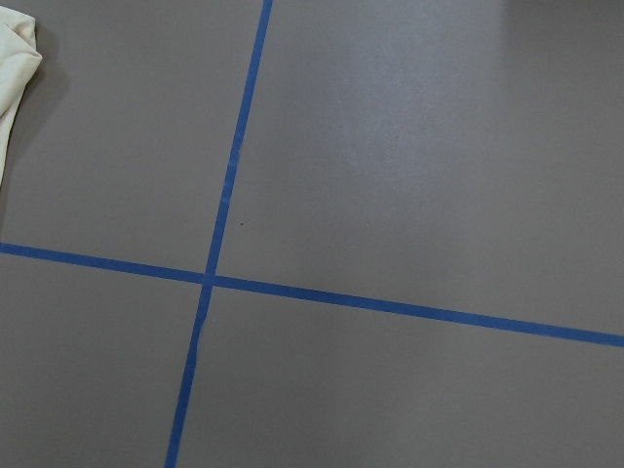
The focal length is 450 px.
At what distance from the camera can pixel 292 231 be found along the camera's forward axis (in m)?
0.429

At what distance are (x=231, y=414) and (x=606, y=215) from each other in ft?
1.271

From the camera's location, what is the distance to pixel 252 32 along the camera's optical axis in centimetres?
47.7

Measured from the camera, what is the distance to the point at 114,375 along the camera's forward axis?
1.342 ft

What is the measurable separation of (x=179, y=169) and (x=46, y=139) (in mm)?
146

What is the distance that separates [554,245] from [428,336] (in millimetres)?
145

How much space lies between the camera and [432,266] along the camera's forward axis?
41.6 centimetres

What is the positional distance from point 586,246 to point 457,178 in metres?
0.130

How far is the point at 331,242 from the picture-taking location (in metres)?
0.425

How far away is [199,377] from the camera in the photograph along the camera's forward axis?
1.327ft

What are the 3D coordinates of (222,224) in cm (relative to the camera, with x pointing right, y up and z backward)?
(-8.7, 0.8, -43.4)

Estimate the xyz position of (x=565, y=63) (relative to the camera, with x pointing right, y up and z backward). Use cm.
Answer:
(25.4, 17.0, -45.2)

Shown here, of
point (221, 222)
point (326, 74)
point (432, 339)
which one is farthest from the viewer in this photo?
point (326, 74)

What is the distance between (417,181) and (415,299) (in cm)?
11.3

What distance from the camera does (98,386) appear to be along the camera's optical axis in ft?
1.338

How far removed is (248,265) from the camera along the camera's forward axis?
0.424m

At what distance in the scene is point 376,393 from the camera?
0.394m

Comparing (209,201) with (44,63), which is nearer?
(209,201)

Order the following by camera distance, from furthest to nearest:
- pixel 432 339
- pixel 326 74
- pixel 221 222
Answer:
pixel 326 74 → pixel 221 222 → pixel 432 339

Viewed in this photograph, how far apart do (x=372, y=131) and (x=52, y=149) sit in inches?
12.85

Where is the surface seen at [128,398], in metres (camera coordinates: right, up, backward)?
(-0.166, -0.149, -0.404)
